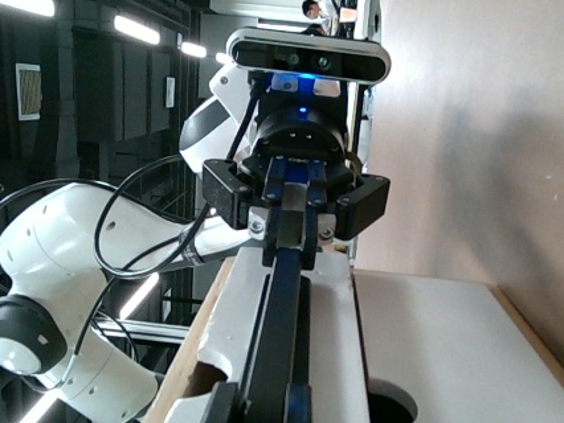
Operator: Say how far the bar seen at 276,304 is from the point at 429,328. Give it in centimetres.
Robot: 12.1
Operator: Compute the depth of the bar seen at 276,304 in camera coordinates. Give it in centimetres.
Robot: 20.2
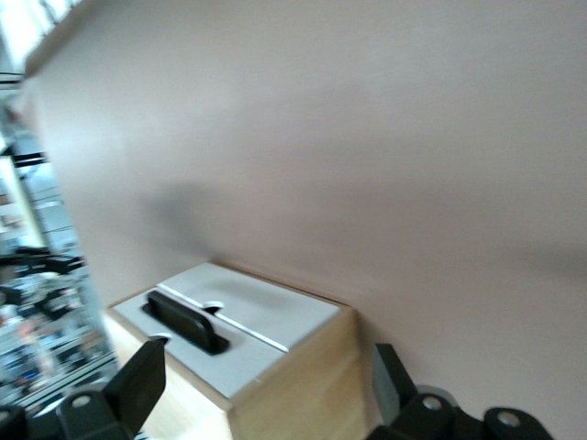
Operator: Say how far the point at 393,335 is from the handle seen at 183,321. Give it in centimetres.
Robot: 25.6
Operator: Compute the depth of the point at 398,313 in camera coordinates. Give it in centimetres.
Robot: 41.0
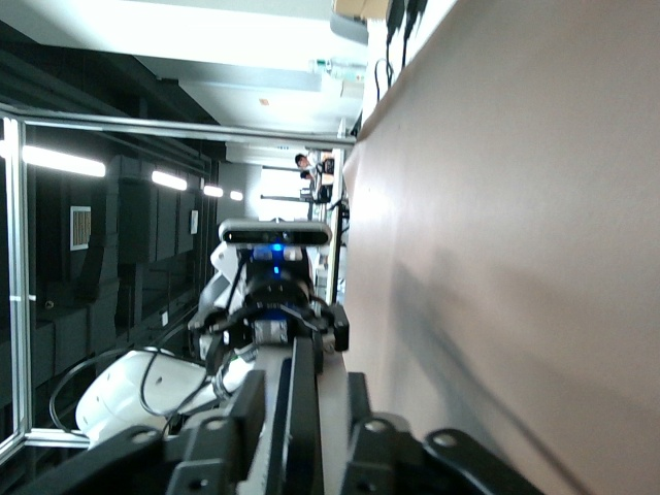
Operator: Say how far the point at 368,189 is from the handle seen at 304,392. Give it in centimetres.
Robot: 86.4
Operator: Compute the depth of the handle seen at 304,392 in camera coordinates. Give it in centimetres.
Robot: 17.4
